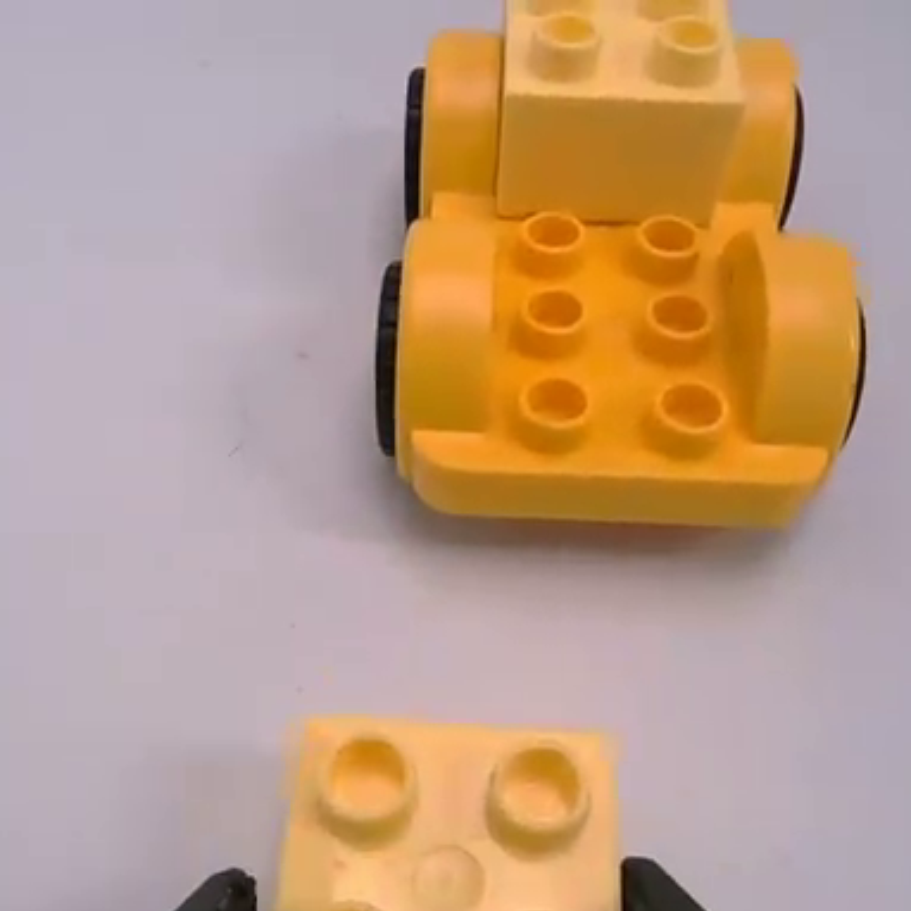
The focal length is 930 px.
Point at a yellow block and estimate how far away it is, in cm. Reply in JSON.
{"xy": [450, 881], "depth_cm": 8.5}
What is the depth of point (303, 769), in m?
0.092
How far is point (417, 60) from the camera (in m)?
0.197
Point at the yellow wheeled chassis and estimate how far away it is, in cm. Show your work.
Position in the image: (612, 488)
Endpoints: (403, 251), (852, 270)
Span in pixels = sqrt((852 - 403)^2 + (270 - 251)^2) = 449 px
Physical span ≈ 5.6 cm
Distance = focal length * physical span / span in pixels = 930 * 5.6 / 449 = 11.6 cm
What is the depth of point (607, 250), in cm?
12.9
